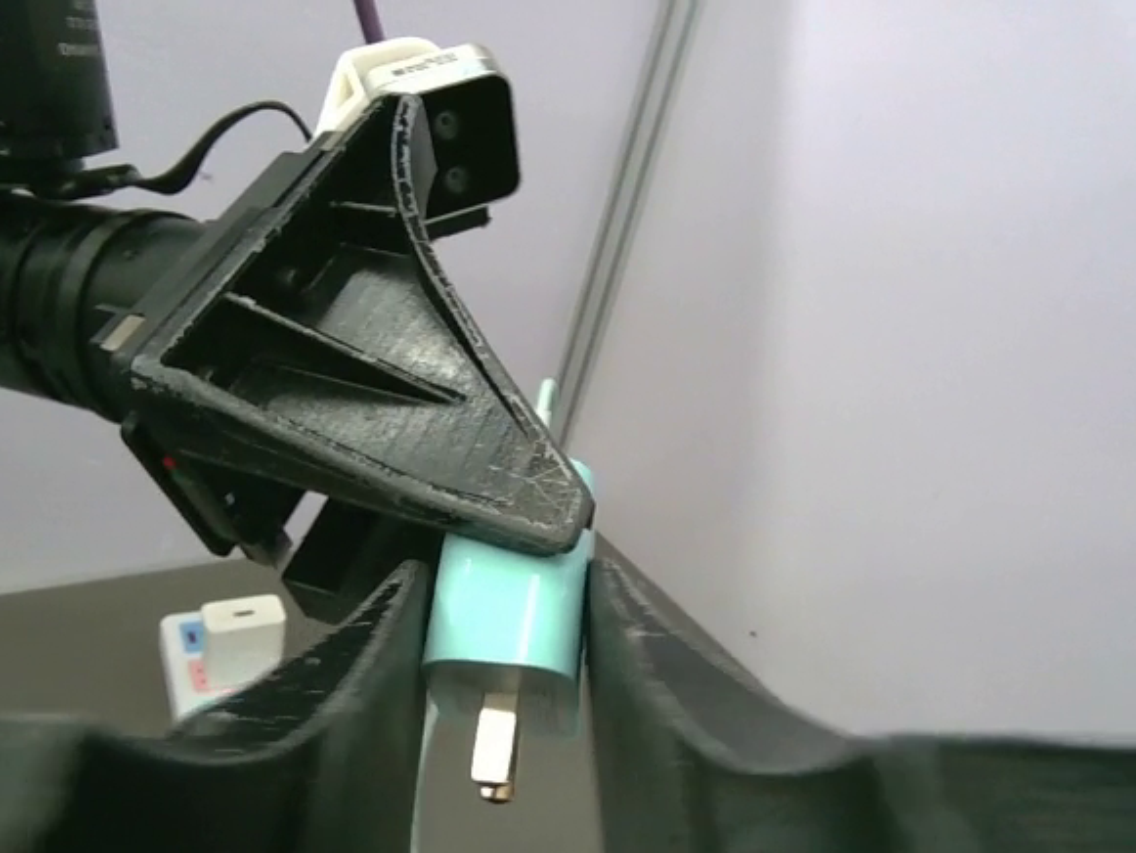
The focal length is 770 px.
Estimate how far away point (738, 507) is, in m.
0.774
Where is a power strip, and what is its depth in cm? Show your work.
Pixel: (221, 646)
Edges: (166, 670), (285, 633)
Size in pixels = √((285 − 166)² + (670 − 633)²) = 125 px
Real size ≈ 9.4 cm
Distance = focal length × real size ÷ size in pixels = 770 × 9.4 ÷ 125 = 57.9 cm
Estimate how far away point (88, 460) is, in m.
0.678
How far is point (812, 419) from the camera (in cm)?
69.6
